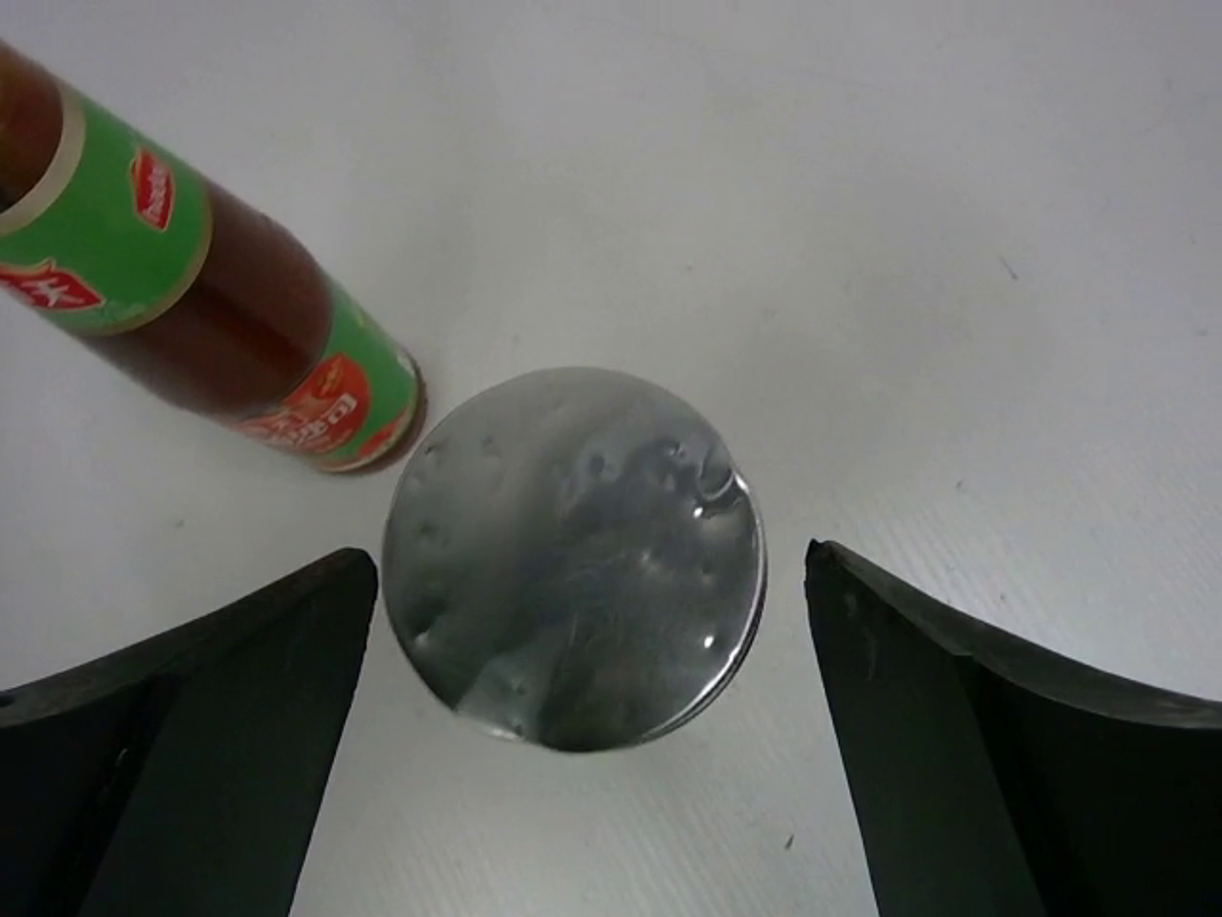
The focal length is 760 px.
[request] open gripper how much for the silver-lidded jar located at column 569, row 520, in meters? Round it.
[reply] 0.06
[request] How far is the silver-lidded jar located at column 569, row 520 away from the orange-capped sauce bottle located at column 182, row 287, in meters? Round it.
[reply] 0.10
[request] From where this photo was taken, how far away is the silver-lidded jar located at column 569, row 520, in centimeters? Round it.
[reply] 11
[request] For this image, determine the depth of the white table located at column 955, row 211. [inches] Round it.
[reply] 11
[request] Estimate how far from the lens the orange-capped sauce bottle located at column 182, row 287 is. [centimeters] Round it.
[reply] 15
